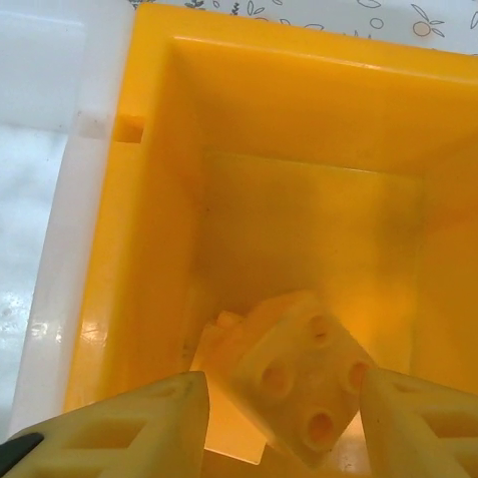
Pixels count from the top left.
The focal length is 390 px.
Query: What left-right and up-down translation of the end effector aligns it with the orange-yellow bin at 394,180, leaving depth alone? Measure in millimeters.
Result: Right by 50 mm, up by 22 mm
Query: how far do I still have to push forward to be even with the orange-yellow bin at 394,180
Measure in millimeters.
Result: Around 99 mm
